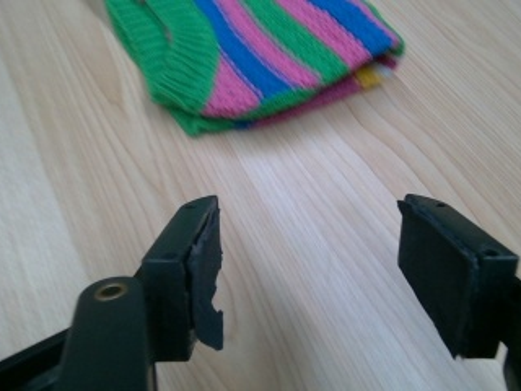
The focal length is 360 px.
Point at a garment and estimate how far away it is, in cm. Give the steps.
Location: (245, 61)
Edges: (139, 67), (393, 67)
Size in pixels = 393 - 139 = 254 px
Physical size ≈ 13.8 cm
Distance from the camera = focal length · physical size / size in pixels = 360 · 13.8 / 254 = 19.6 cm
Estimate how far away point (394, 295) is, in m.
0.150
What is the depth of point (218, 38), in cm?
18.6
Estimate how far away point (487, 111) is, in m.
0.210
